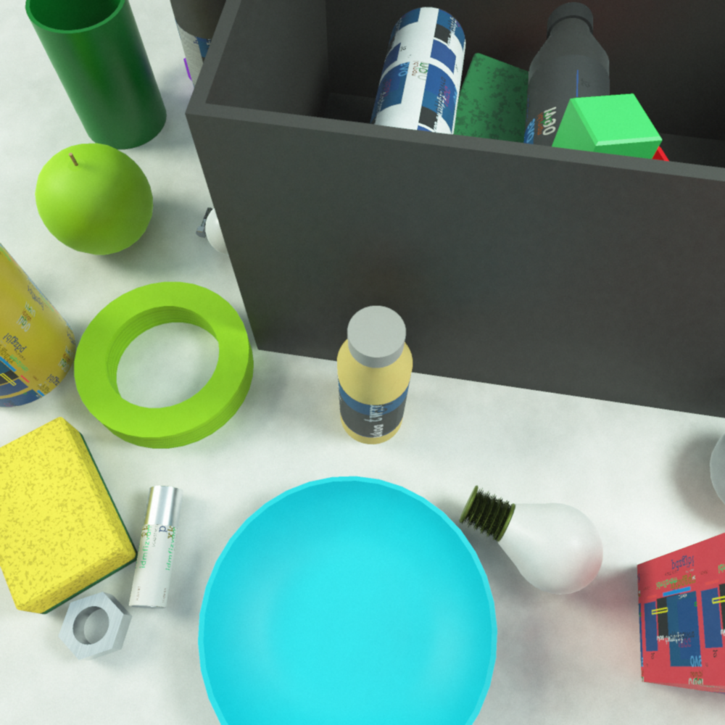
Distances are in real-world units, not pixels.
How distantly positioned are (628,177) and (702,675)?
0.774 feet

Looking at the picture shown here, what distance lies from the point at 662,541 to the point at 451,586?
0.14 meters

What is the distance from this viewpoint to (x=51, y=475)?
1.288ft

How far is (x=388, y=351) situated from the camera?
33.1cm

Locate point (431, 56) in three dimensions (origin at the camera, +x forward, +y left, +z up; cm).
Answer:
(41.3, -4.4, 19.3)

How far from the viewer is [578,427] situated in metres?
0.44

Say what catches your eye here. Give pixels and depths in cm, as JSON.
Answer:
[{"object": "bulb", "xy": [540, 540], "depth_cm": 36.6}, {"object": "sponge", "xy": [56, 519], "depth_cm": 38.2}]

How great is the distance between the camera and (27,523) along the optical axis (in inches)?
14.97

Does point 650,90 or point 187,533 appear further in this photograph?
point 650,90

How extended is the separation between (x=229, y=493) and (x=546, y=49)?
34.7 centimetres

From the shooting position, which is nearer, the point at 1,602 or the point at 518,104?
the point at 1,602

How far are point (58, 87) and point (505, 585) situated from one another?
54.8 centimetres

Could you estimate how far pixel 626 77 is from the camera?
51.0 cm

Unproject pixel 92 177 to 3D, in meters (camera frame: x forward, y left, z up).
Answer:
(0.441, 0.183, 0.125)

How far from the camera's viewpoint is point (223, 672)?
35.9 centimetres

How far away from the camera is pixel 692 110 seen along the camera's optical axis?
1.733 feet

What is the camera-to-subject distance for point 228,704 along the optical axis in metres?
0.35

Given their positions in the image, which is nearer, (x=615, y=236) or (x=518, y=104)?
(x=615, y=236)
